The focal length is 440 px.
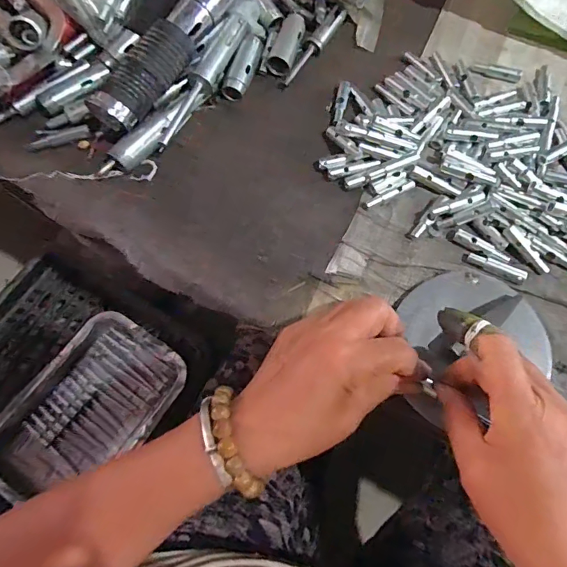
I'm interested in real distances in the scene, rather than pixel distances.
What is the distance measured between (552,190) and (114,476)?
0.40 m

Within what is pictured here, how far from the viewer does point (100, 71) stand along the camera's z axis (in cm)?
44.7

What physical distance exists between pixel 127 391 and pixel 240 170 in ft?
1.40

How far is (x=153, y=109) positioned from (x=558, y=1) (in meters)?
0.43

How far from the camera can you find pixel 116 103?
39.0cm

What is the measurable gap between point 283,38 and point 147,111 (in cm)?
15.8

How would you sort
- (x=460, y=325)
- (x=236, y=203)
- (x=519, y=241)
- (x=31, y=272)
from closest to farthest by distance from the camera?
(x=460, y=325) → (x=519, y=241) → (x=236, y=203) → (x=31, y=272)

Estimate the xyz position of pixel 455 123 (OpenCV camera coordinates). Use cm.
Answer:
(16.9, -15.9, 40.7)

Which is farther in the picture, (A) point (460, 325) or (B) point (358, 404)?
(B) point (358, 404)

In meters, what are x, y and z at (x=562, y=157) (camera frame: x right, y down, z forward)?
(0.269, -0.122, 0.390)

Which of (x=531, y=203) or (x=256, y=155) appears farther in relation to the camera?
(x=256, y=155)

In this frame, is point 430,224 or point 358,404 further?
point 430,224

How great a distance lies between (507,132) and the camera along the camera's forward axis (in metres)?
0.39

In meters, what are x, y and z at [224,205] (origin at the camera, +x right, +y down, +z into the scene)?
(-0.052, -0.073, 0.407)

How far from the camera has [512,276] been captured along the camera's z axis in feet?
1.17

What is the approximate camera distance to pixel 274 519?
47.9cm

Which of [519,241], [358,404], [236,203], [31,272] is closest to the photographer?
[358,404]

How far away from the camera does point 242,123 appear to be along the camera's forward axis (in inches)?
17.33

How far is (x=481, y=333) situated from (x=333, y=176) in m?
0.21

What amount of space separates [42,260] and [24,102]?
387mm

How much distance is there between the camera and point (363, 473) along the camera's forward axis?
2.928ft

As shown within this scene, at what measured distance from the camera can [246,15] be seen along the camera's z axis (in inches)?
17.39

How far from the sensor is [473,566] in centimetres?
41.8
